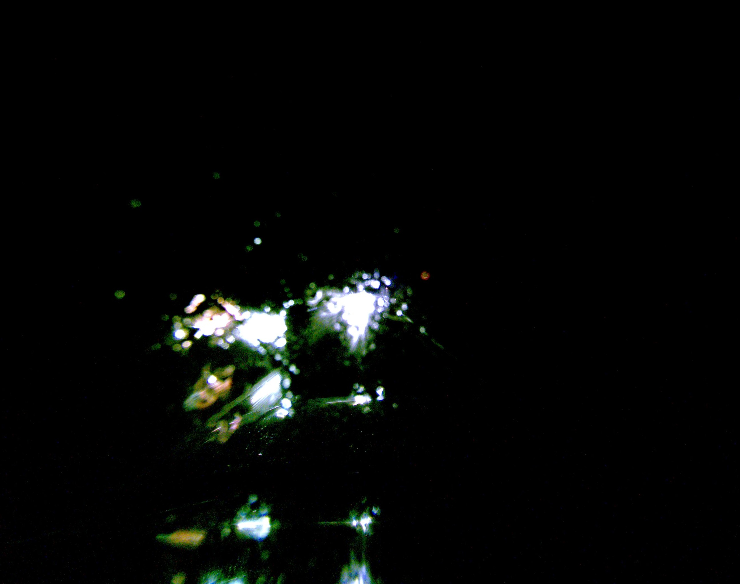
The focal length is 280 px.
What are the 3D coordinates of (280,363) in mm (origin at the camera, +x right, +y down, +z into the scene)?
(-2056, 1563, 6006)

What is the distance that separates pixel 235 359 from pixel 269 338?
3.12 ft

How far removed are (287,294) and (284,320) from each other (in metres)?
1.78

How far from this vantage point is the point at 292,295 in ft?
31.6

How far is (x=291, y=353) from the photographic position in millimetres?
6725

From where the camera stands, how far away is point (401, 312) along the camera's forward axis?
2028 centimetres

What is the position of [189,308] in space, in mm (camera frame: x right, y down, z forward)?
(-26539, 2569, 39638)

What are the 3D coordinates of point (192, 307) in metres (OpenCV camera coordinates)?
(-27.90, 2.59, 42.37)

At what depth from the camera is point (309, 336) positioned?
31.1ft

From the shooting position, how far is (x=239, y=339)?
7351 mm

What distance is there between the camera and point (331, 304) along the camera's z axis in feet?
115

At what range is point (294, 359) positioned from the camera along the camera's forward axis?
6744mm

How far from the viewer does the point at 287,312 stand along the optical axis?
7.97 metres

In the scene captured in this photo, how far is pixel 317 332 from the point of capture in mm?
10085
